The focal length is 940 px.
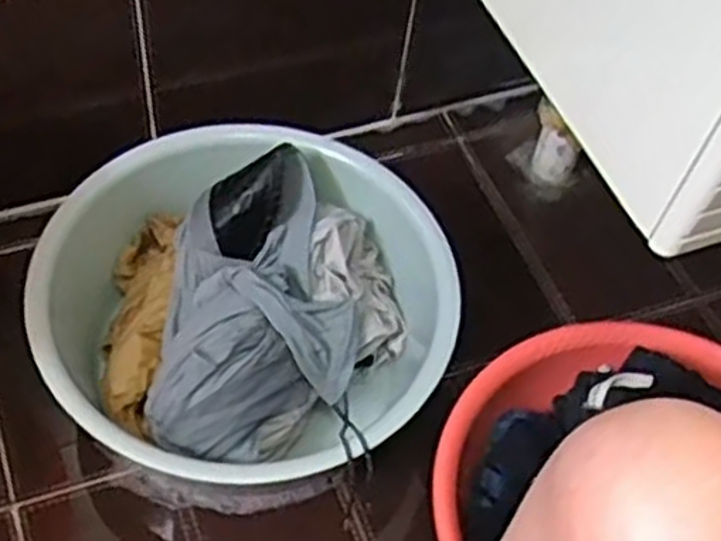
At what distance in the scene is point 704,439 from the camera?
1.323ft

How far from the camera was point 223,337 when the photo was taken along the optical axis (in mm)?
824

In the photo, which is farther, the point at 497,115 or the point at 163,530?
the point at 497,115

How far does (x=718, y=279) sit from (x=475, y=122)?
1.177 feet

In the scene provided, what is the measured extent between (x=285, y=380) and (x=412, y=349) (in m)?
0.168

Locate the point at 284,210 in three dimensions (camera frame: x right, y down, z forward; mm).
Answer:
(-76, -59, 924)

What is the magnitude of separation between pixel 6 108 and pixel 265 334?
0.402 meters

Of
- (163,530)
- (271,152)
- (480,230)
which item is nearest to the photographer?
(271,152)

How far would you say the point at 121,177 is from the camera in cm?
90.8

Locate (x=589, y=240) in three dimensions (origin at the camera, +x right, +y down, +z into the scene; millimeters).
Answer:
(274, -35, 1153)

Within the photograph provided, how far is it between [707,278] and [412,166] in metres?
0.356

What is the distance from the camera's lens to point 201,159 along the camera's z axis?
93.6cm

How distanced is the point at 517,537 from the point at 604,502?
0.092m

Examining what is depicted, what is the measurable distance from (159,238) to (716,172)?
1.794ft

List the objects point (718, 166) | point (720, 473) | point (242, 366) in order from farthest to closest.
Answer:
point (242, 366) > point (718, 166) > point (720, 473)

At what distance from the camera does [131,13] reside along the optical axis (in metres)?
0.936

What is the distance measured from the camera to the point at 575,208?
1.148m

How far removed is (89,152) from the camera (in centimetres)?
102.6

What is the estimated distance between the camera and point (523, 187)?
3.920 feet

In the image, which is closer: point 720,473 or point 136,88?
point 720,473

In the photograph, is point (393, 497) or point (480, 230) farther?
point (480, 230)

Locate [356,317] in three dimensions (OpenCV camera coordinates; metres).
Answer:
(-0.004, 0.047, 0.920)

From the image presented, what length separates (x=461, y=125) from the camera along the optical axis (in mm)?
1243
